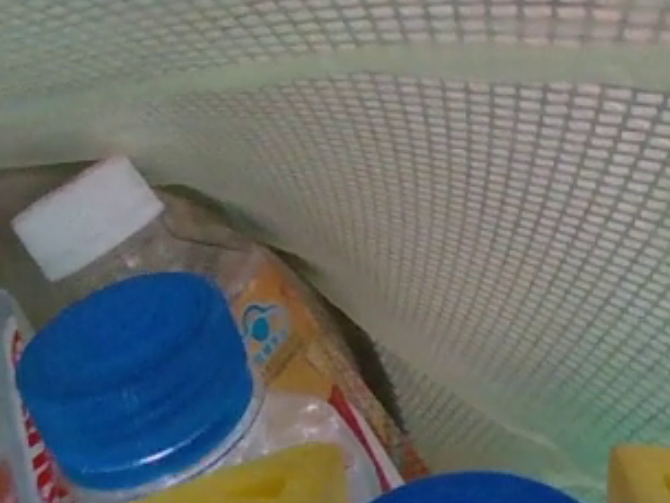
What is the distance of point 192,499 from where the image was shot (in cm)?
8.2

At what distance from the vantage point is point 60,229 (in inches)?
7.01

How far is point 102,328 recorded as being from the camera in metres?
0.141

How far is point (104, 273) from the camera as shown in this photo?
18.2 centimetres

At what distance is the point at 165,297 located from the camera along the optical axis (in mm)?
144

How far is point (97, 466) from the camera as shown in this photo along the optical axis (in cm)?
13.2
